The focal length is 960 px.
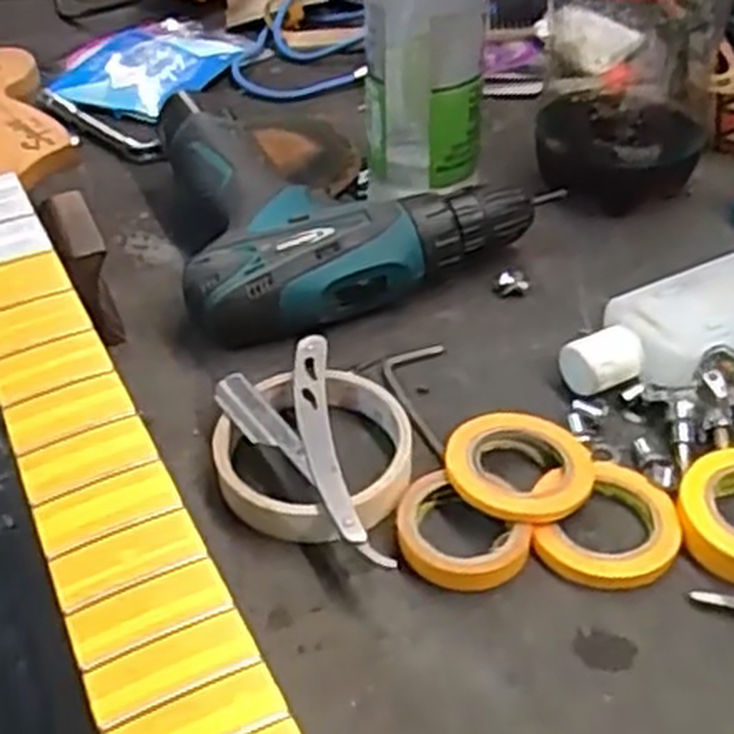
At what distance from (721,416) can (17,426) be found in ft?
0.961

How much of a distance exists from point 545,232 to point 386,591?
0.255 metres

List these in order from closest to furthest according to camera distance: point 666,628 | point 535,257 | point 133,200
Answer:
1. point 666,628
2. point 535,257
3. point 133,200

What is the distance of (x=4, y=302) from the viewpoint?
1.337 feet

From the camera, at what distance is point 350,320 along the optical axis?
500 millimetres

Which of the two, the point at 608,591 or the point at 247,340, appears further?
the point at 247,340

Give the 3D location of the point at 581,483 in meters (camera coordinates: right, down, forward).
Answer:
(0.086, 0.047, 0.401)

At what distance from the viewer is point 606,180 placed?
541mm

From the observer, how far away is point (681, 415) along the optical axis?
1.416 feet

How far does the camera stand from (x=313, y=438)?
1.341 feet

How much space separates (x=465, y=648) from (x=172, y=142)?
1.139 ft

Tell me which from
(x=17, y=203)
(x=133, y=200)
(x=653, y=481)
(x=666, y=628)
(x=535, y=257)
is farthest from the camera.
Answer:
(x=133, y=200)

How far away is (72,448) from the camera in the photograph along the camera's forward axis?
34.6 centimetres

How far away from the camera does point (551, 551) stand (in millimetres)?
386

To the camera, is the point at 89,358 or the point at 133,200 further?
the point at 133,200

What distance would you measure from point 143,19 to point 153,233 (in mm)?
307

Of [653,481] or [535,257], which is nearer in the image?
[653,481]

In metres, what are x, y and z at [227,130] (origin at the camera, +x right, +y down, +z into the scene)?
(-0.082, -0.137, 0.551)

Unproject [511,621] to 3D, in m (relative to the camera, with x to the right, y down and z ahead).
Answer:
(0.053, 0.096, 0.371)

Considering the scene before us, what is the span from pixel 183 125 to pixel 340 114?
0.141m

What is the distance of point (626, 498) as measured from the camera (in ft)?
1.338

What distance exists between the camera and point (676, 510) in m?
0.400

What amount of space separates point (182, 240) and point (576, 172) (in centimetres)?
22.9
